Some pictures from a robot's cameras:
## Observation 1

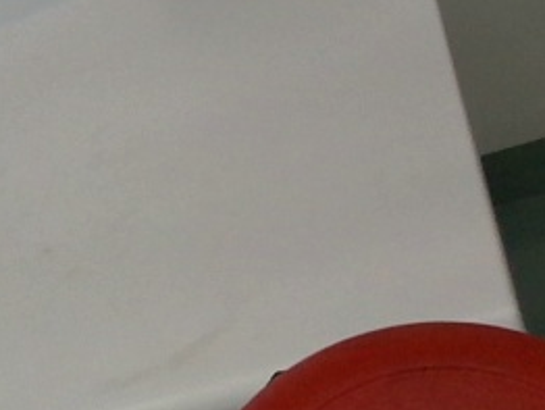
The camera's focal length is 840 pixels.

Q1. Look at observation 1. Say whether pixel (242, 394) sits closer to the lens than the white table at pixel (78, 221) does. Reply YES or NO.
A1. YES

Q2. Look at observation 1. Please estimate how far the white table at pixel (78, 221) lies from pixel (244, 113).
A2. approximately 0.12 m

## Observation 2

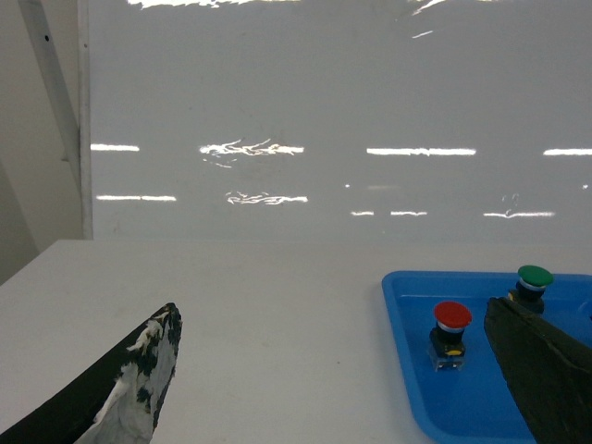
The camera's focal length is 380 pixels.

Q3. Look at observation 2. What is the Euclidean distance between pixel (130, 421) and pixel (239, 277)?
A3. approximately 0.53 m

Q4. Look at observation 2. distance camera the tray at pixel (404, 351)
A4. approximately 0.41 m

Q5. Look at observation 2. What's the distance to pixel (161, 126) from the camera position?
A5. approximately 0.68 m

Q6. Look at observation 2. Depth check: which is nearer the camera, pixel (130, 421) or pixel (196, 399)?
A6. pixel (130, 421)

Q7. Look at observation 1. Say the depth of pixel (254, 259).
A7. approximately 0.42 m

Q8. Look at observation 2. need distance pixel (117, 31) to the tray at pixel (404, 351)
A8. approximately 0.70 m

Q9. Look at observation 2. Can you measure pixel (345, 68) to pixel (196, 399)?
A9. approximately 0.56 m

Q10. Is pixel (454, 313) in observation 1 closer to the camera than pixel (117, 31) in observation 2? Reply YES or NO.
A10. YES

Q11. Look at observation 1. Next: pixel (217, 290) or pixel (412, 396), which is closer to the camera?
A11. pixel (412, 396)

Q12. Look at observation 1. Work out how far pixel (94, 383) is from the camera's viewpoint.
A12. approximately 0.40 m

